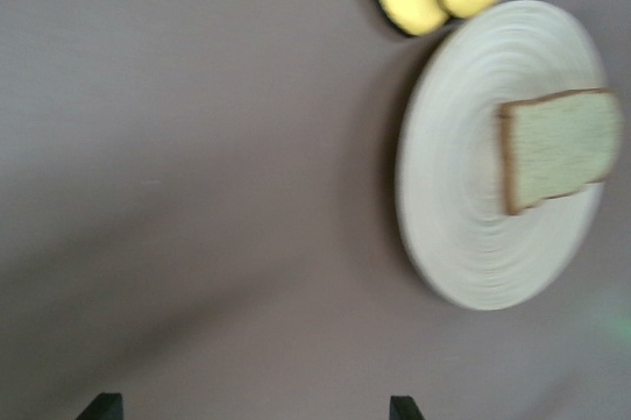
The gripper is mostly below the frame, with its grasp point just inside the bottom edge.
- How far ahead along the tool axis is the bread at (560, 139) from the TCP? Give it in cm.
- 31 cm
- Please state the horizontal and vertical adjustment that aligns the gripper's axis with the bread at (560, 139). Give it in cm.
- right by 29 cm; up by 13 cm
